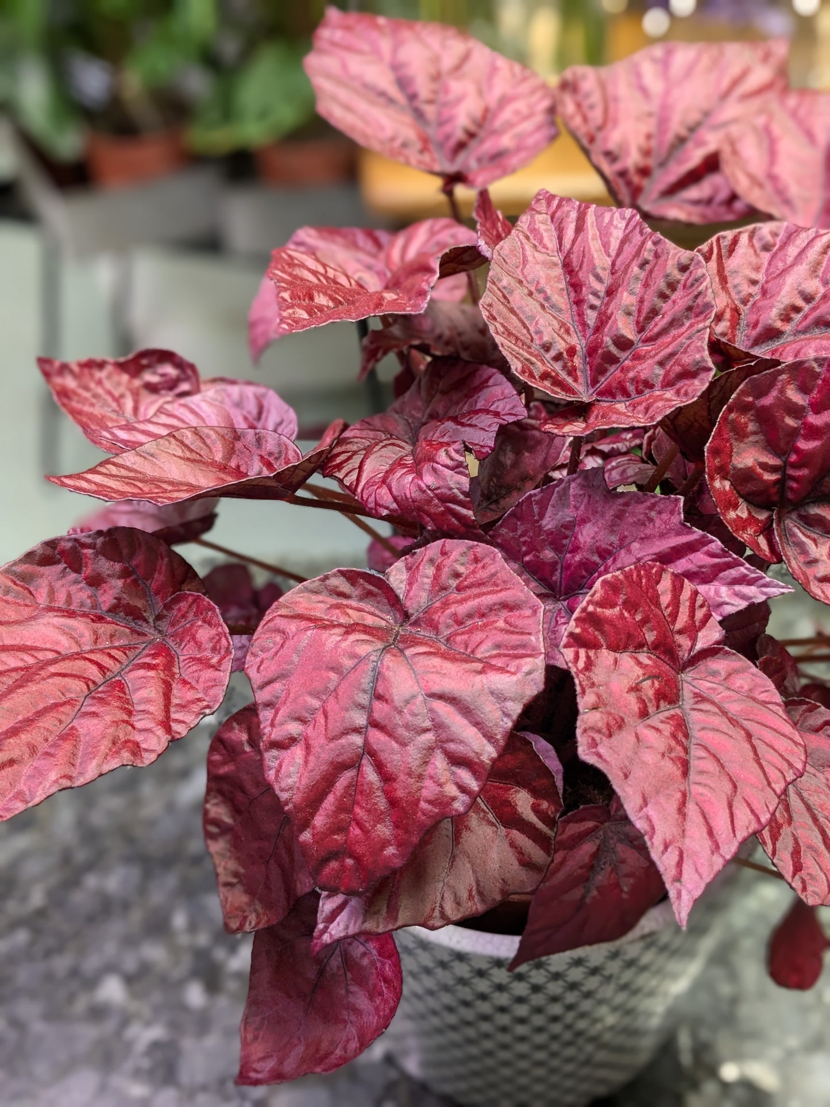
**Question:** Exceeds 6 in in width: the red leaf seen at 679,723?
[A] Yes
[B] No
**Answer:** [B] No

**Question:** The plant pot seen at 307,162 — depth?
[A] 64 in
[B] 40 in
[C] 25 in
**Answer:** [A] 64 in

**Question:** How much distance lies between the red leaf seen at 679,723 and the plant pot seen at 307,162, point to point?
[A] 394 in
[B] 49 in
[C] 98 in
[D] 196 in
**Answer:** [B] 49 in

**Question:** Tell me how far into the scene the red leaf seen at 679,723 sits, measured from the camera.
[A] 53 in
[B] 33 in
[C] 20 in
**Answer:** [C] 20 in

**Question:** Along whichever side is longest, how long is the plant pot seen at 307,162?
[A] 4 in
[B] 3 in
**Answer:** [A] 4 in

